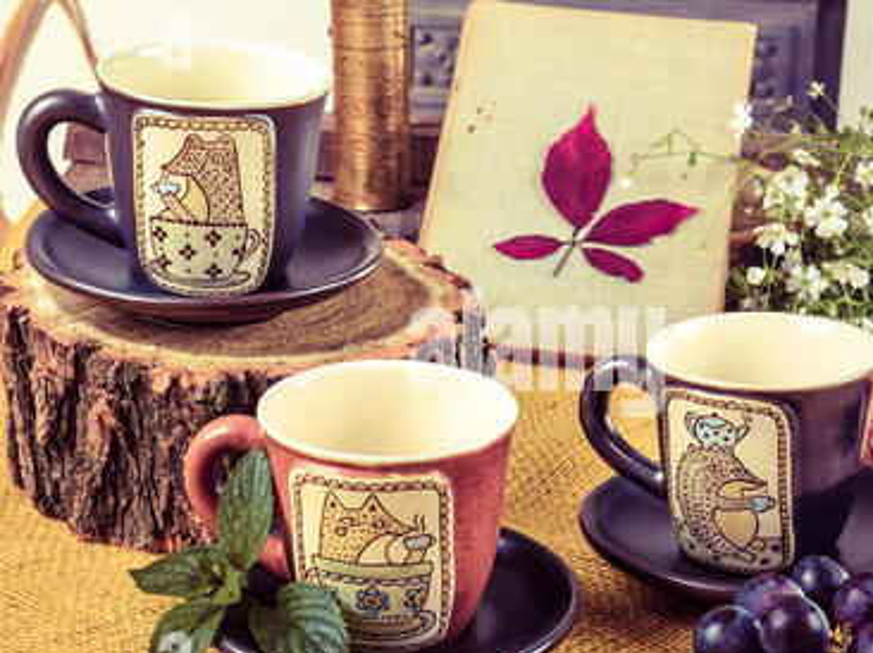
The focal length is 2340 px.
Question: At what distance from the camera does the dark blue ceramic cup @ column 192, row 160 appear? Answer in cm. No need to be exact.
Answer: 98 centimetres

Question: What is the distance between the camera and the green herb sprig @ column 225, row 589? Answer in cm. No need to be exact.
Answer: 88 centimetres

Question: Is the point at column 559, row 475 further back in the scene than the bunch of dark grape @ column 812, row 644?
Answer: yes

Question: How much larger is the depth of the point at column 163, row 444 than that of the red terracotta cup @ column 378, row 492? Answer in cm. No need to be exact.
Answer: 16 centimetres

Question: Estimate the true distance between the bunch of dark grape @ column 812, row 644 and the green herb sprig @ column 225, row 589. Answer in cm. No need to be exact.
Answer: 22 centimetres

Question: What's the range from the camera to the point at column 621, row 56? Answer in cm. No need to be exact.
Answer: 132 centimetres

Question: Say the depth of the point at column 177, row 403. Answer in cm. No need to be exact.
Answer: 99 centimetres

